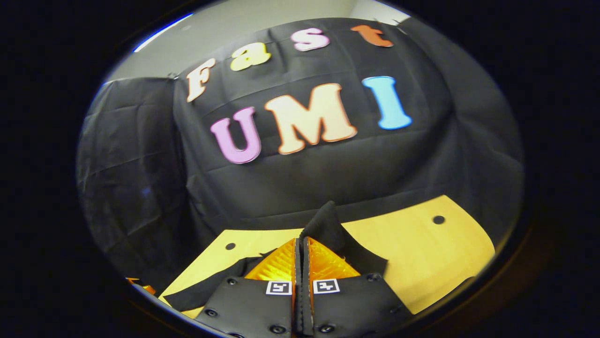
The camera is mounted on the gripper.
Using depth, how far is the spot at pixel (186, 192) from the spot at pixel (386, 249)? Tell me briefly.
Roughly 46.0 in in a straight line.
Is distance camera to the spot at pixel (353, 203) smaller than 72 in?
yes
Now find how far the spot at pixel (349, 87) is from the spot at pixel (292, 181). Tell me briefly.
22.9 in or so.
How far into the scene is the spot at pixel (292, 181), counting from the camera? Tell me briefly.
Somewhere near 29.6 in.
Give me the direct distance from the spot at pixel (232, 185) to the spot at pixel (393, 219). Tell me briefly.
Around 32.0 in, point to point.
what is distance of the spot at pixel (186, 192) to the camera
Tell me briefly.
Maybe 34.7 in.
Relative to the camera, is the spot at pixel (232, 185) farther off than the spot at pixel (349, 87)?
yes
